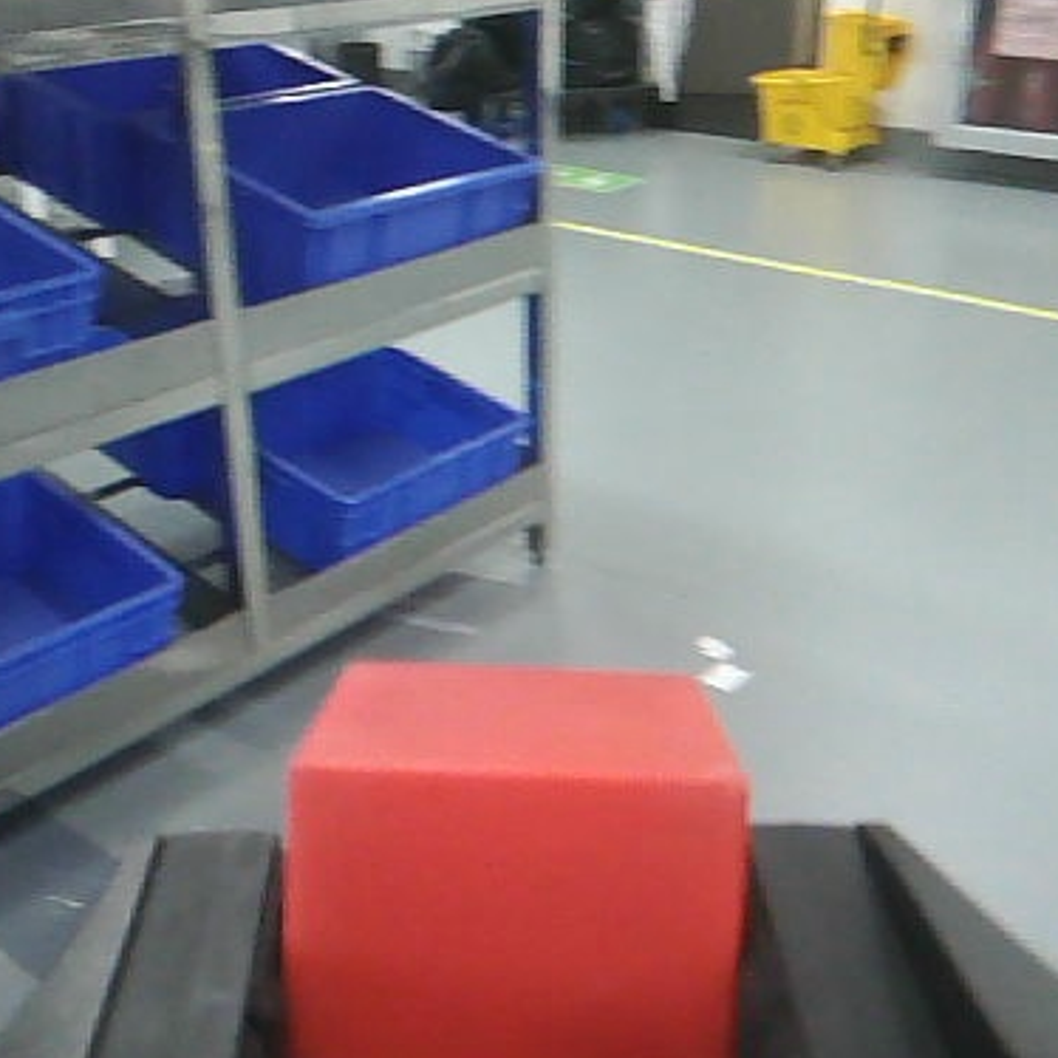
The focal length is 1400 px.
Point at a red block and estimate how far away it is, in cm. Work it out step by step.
Pixel: (516, 847)
Edge pixels: (287, 921), (739, 939)
Size in pixels = sqrt((739 - 287)^2 + (939 - 921)^2) = 452 px
Actual size ≈ 3.2 cm
Depth = focal length * actual size / size in pixels = 1400 * 3.2 / 452 = 9.9 cm
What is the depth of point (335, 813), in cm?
9.7
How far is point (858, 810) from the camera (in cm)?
174.7
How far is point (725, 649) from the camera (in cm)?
211.2
